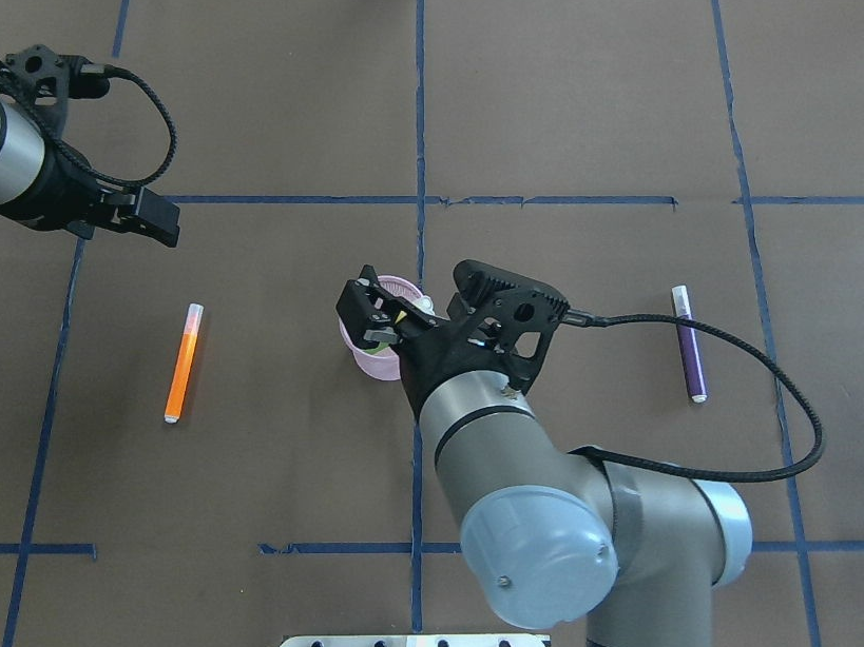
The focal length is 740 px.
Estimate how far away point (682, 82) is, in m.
0.969
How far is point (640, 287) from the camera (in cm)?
86.0
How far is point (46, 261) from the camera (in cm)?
86.3
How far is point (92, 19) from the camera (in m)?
0.986
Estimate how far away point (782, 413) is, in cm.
81.2
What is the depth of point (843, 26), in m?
0.991
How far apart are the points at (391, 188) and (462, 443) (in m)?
0.507
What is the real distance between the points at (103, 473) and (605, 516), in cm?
57.4
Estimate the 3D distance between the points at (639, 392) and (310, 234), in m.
0.423
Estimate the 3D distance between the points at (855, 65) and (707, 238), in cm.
33.9
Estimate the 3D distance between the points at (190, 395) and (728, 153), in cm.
71.0
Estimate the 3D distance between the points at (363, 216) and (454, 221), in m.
0.110
